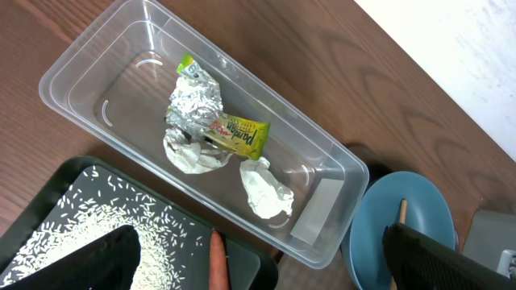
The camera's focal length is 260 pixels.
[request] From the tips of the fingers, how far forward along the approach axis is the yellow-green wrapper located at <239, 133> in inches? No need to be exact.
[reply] 9 in.
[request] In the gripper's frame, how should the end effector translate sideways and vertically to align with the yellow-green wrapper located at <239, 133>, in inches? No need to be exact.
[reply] Left 1 in and down 2 in.
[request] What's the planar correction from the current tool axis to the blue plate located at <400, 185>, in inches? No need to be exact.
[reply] Right 9 in and down 7 in.
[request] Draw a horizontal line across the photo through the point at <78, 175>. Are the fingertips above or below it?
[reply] Below.
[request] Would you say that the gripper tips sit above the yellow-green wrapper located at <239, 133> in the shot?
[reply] No.
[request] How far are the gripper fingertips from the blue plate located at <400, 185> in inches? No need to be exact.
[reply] 15 in.
